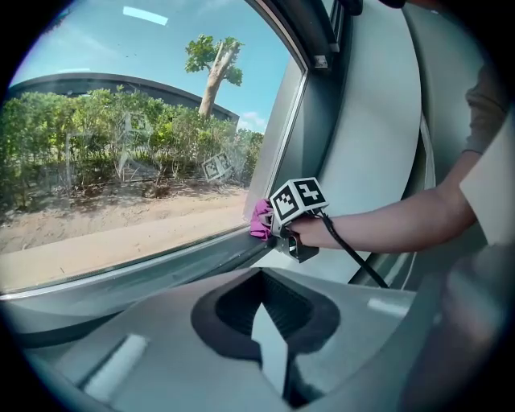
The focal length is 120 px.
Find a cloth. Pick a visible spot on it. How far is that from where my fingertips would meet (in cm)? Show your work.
Where the fingertips would meet: at (266, 263), depth ≈ 11.0 cm
Cloth: at (261, 215), depth ≈ 33.5 cm
Ahead = object depth - fingertip depth = 33.5 - 11.0 = 22.5 cm
Right of the fingertips ≈ 0.2 cm
Down from the fingertips ≈ -3.3 cm
Straight-line distance = sqrt(ahead^2 + right^2 + down^2) = sqrt(22.5^2 + 0.2^2 + (-3.3)^2) = 22.7 cm
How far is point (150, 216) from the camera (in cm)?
53.7
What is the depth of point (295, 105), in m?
0.303
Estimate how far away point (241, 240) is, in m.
0.337
